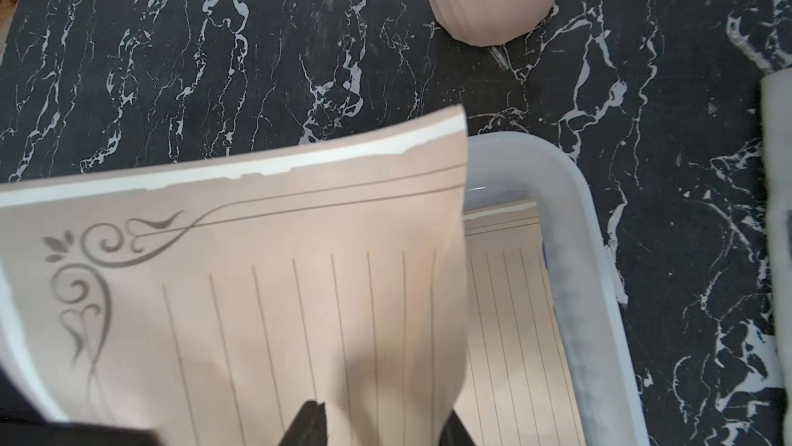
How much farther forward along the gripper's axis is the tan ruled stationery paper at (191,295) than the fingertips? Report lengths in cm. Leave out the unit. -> 2.2
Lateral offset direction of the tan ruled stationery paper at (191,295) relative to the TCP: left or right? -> left
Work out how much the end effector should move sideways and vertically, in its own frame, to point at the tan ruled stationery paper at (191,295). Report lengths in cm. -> left by 5.9, then up by 2.3
